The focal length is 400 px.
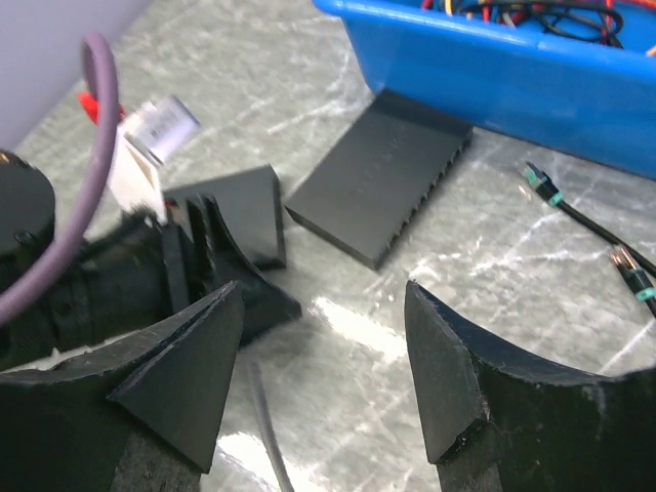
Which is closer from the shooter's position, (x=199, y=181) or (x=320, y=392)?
(x=320, y=392)

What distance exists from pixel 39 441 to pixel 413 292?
104 mm

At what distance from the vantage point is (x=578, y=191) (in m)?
0.344

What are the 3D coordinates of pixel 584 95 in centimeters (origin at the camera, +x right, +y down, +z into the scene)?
(17.6, -10.5, 28.3)

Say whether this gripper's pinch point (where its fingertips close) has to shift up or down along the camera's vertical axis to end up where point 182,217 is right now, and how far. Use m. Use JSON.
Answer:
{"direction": "up", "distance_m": 0.034}

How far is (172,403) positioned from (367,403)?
0.241 metres

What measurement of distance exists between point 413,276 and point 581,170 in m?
0.176

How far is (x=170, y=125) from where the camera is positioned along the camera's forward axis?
0.756 feet

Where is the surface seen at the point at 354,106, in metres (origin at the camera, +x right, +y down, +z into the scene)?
(0.020, -0.147, 0.432)

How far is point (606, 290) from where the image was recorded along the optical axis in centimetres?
30.6

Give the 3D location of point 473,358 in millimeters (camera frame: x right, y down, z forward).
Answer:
(28, 23, 81)

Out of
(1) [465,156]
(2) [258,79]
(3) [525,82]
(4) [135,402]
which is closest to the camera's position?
(4) [135,402]

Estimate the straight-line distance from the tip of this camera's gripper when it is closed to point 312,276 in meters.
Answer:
0.210

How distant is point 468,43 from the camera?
28.7 cm

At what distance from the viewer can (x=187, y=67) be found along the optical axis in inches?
20.26

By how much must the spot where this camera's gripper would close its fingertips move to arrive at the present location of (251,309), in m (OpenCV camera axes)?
(-0.053, 0.027, 0.128)

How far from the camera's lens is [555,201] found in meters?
0.338

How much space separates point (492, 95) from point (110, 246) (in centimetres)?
30.5

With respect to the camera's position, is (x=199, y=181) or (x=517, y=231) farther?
(x=199, y=181)

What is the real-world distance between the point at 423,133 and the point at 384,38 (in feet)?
0.288

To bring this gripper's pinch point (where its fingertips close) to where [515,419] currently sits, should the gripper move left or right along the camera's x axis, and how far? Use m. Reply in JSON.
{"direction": "right", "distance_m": 0.031}

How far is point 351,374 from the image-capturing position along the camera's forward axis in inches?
12.47

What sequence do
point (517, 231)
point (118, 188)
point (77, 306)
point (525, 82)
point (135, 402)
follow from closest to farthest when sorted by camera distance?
point (135, 402), point (77, 306), point (118, 188), point (525, 82), point (517, 231)

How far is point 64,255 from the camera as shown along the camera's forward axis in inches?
6.11

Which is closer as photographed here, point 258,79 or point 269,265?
point 269,265

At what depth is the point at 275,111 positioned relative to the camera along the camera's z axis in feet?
1.480

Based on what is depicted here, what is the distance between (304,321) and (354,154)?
0.158 meters
